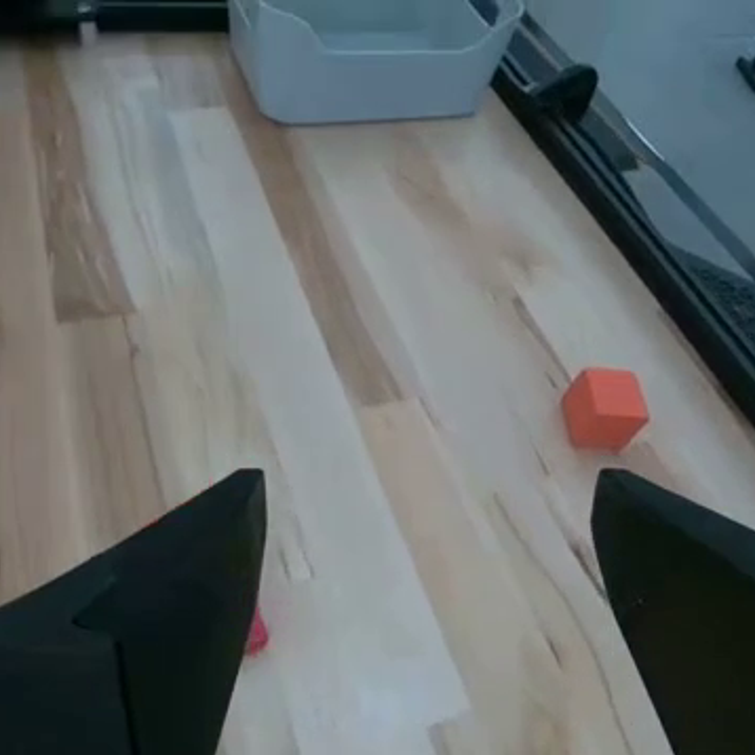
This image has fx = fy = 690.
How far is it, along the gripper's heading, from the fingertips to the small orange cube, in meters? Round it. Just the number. 0.22
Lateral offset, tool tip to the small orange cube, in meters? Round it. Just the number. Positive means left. -0.11
